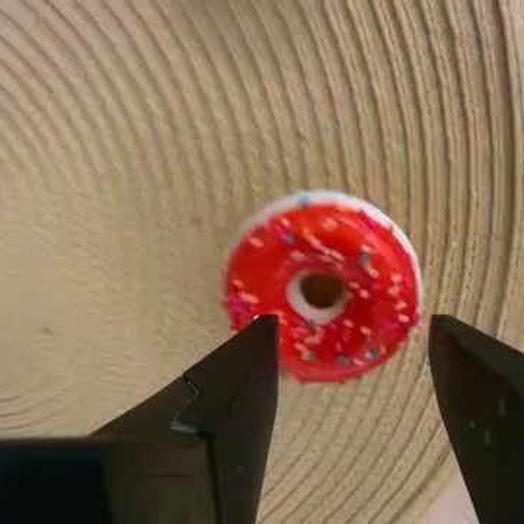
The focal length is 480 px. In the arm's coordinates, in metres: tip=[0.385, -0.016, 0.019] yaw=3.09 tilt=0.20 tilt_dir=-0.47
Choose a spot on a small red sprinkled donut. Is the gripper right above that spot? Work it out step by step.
Small red sprinkled donut: pixel (323, 262)
Going straight down, the gripper lands at: (367, 328)
Offset right in the image ≈ -0.010 m
Offset up in the image ≈ 0.017 m
Image right, in the arm's axes = (cos(yaw), sin(yaw)) = (cos(3.09), sin(3.09)) = (-0.999, 0.052)
Image up, in the arm's axes = (-sin(yaw), cos(yaw)) = (-0.052, -0.999)
Move = offset right · image right + offset up · image up = -0.010 · (-0.999, 0.052) + 0.017 · (-0.052, -0.999) = (0.009, -0.018) m
Target = tip + move = (0.385, -0.016) + (0.009, -0.018) = (0.394, -0.034) m
Distance to move = √(0.009² + (-0.018)²) = 0.02012 m
Lined up (within 0.02 m)? 0.02012 ≥ 0.02, so no
